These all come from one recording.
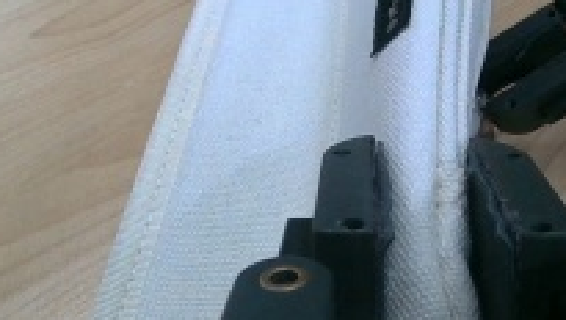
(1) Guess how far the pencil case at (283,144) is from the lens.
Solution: around 8.0 inches
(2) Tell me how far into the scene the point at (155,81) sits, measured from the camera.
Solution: around 8.9 inches
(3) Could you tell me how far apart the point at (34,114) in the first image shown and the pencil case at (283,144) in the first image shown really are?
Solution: around 3.2 inches
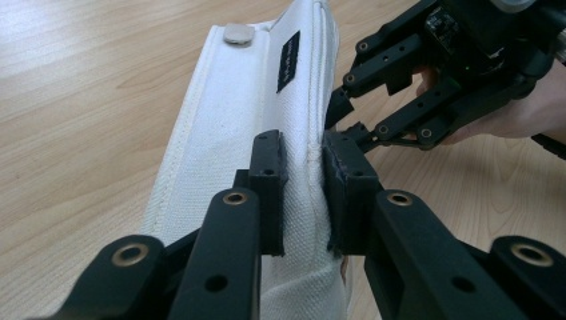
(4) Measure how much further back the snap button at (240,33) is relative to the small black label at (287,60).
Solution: around 3.3 inches
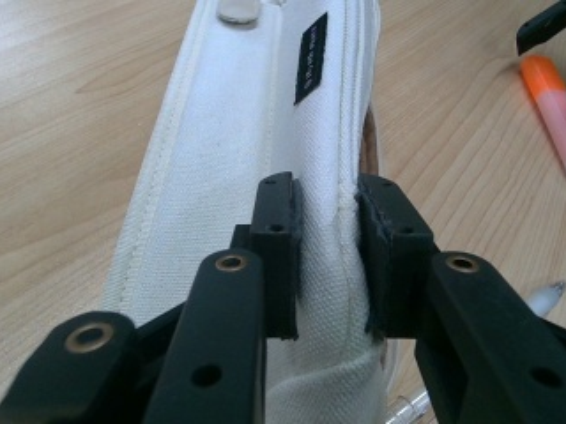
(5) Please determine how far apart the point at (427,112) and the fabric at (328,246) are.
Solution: around 7.9 inches
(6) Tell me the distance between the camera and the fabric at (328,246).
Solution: around 3.7 inches
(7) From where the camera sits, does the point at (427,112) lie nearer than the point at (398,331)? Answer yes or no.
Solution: no
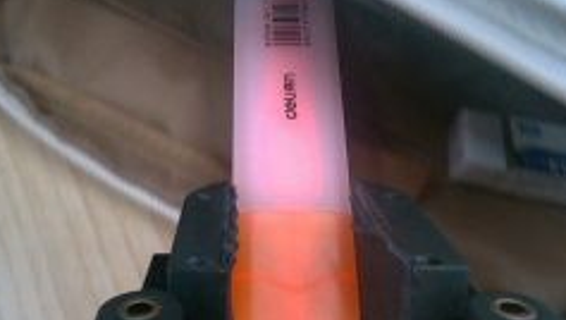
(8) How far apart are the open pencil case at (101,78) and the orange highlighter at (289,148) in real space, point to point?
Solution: around 3.4 inches
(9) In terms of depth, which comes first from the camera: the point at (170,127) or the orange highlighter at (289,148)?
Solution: the orange highlighter at (289,148)
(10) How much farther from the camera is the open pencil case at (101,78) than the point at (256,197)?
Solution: around 2.6 inches
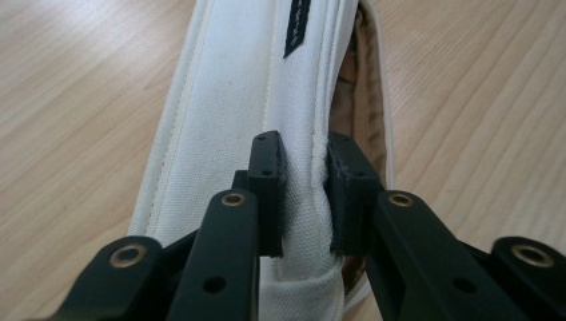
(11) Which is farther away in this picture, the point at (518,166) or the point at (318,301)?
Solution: the point at (518,166)
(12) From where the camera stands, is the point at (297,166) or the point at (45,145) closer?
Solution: the point at (297,166)
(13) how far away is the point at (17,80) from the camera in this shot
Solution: around 8.1 inches
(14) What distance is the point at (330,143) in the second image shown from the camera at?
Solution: around 4.1 inches
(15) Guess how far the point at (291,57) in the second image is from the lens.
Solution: around 6.4 inches
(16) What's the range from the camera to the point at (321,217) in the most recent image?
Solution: around 3.7 inches
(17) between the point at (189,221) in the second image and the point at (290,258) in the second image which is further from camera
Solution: the point at (189,221) in the second image
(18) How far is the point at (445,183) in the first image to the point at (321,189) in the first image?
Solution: around 1.0 inches
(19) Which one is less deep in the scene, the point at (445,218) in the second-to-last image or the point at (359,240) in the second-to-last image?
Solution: the point at (359,240) in the second-to-last image
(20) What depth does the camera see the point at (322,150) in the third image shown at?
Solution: around 4.3 inches
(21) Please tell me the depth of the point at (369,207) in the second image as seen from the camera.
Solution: around 3.3 inches
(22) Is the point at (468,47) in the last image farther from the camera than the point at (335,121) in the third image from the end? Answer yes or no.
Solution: yes
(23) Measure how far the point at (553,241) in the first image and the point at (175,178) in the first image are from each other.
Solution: around 5.5 inches
